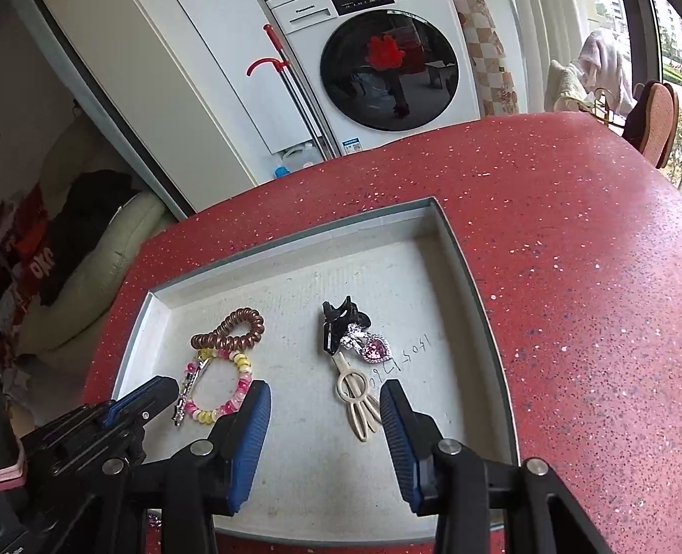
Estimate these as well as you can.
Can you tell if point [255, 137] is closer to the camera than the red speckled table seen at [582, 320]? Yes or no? no
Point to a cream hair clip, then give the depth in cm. [354, 396], 17.3 centimetres
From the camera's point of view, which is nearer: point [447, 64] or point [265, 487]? point [265, 487]
